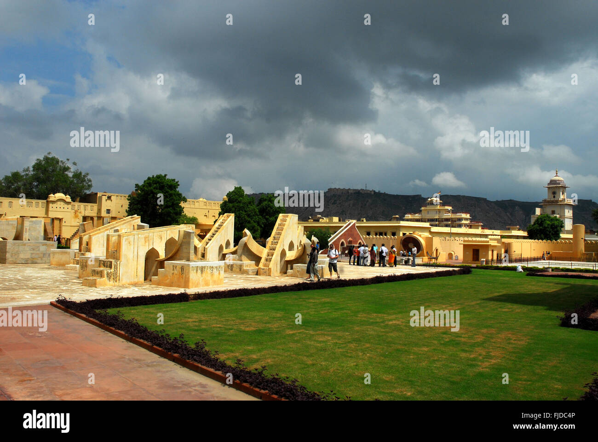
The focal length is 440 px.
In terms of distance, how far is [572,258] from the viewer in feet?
154

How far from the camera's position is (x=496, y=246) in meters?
39.9

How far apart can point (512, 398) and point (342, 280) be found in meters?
11.6

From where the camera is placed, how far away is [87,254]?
17.6 m

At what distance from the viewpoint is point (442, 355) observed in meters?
6.23

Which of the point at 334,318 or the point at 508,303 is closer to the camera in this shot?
the point at 334,318

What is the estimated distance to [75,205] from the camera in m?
49.6

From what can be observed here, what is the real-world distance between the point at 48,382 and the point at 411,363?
4333 mm

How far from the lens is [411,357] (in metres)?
6.12

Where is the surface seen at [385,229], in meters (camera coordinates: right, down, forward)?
(11.99, 1.18, 61.44)

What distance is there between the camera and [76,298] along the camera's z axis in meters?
11.1

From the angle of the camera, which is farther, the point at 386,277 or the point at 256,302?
the point at 386,277

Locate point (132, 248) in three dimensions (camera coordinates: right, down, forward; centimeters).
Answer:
(-539, 90, 1428)

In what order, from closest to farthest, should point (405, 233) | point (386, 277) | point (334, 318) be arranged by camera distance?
point (334, 318) < point (386, 277) < point (405, 233)

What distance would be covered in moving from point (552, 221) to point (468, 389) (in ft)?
260

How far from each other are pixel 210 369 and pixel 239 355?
0.84m

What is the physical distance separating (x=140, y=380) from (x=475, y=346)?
4.88 meters

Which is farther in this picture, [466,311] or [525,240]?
[525,240]

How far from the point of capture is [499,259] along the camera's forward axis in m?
39.1

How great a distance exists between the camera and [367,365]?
5.66 meters

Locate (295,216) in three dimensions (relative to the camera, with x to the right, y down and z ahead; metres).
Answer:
(-0.17, -0.24, 21.62)

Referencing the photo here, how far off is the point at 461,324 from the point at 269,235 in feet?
146

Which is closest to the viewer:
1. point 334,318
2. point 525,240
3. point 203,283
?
point 334,318
